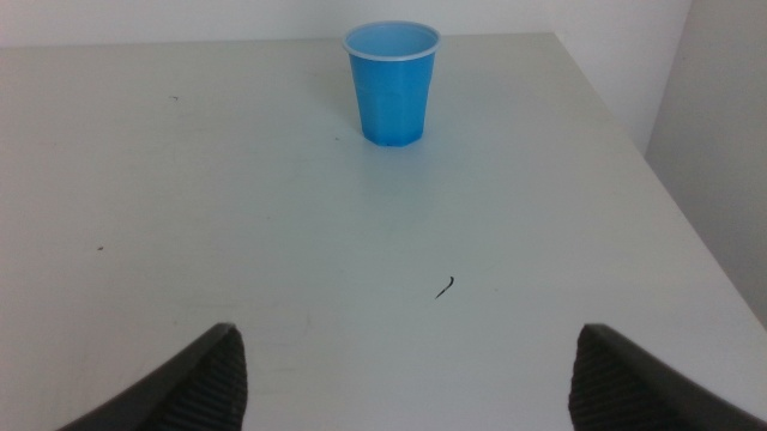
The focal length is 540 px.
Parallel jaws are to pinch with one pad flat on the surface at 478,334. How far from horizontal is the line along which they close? approximately 90 deg
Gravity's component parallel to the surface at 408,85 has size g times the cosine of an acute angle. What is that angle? approximately 13 deg
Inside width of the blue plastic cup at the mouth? approximately 6.3cm
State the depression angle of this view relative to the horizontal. approximately 38 deg
